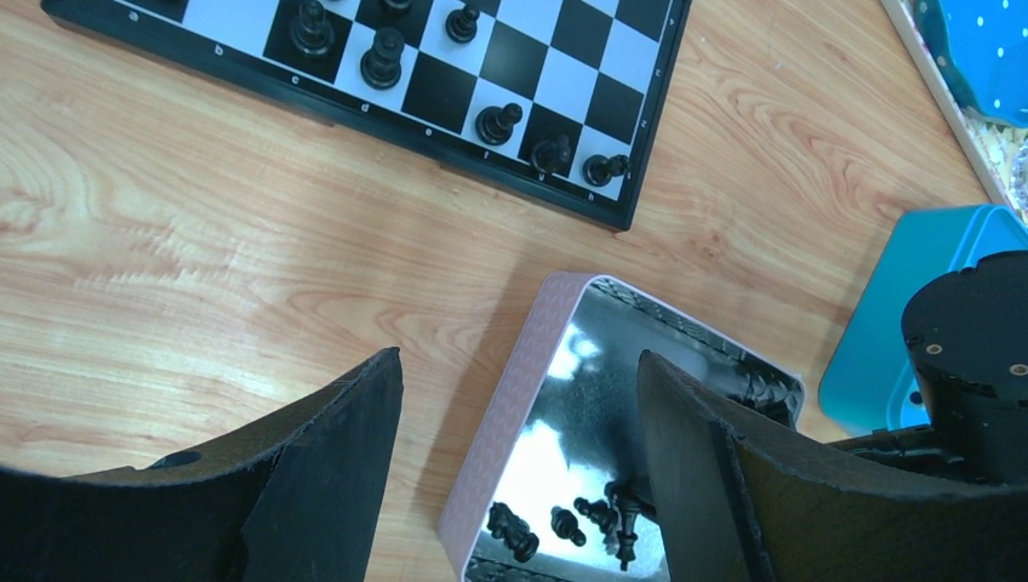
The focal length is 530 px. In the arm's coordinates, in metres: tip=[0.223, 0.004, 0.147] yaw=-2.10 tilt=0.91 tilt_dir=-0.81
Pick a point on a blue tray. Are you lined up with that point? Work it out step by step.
Blue tray: at (940, 241)
Going straight down, the gripper lands at: (428, 320)
Gap right in the image ≈ 0.359 m
Gap up in the image ≈ 0.054 m
Image right, in the arm's axes = (cos(yaw), sin(yaw)) = (cos(-2.10), sin(-2.10)) = (-0.505, -0.863)
Image up, in the arm's axes = (-sin(yaw), cos(yaw)) = (0.863, -0.505)
Move = gap right × image right + gap up × image up = 0.359 × (-0.505, -0.863) + 0.054 × (0.863, -0.505) = (-0.135, -0.337) m
Target = tip + move = (0.223, 0.004) + (-0.135, -0.337) = (0.088, -0.333) m
Length of the move = √((-0.135)² + (-0.337)²) = 0.363 m
Lined up (within 0.02 m)? 0.363 ≥ 0.02, so no
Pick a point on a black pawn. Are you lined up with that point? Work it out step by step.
Black pawn: at (380, 61)
Going straight down, the gripper lands at: (428, 320)
Gap right in the image ≈ -0.031 m
Gap up in the image ≈ 0.115 m
Image right, in the arm's axes = (cos(yaw), sin(yaw)) = (cos(-2.10), sin(-2.10)) = (-0.505, -0.863)
Image up, in the arm's axes = (-sin(yaw), cos(yaw)) = (0.863, -0.505)
Move = gap right × image right + gap up × image up = -0.031 × (-0.505, -0.863) + 0.115 × (0.863, -0.505) = (0.115, -0.031) m
Target = tip + move = (0.223, 0.004) + (0.115, -0.031) = (0.338, -0.027) m
Length of the move = √(0.115² + (-0.031)²) = 0.119 m
Lined up (within 0.02 m)? 0.119 ≥ 0.02, so no
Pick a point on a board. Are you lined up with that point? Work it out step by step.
Board: at (569, 57)
Going straight down, the gripper lands at: (428, 320)
Gap right in the image ≈ 0.070 m
Gap up in the image ≈ 0.143 m
Image right, in the arm's axes = (cos(yaw), sin(yaw)) = (cos(-2.10), sin(-2.10)) = (-0.505, -0.863)
Image up, in the arm's axes = (-sin(yaw), cos(yaw)) = (0.863, -0.505)
Move = gap right × image right + gap up × image up = 0.070 × (-0.505, -0.863) + 0.143 × (0.863, -0.505) = (0.088, -0.133) m
Target = tip + move = (0.223, 0.004) + (0.088, -0.133) = (0.311, -0.129) m
Length of the move = √(0.088² + (-0.133)²) = 0.159 m
Lined up (within 0.02 m)? 0.159 ≥ 0.02, so no
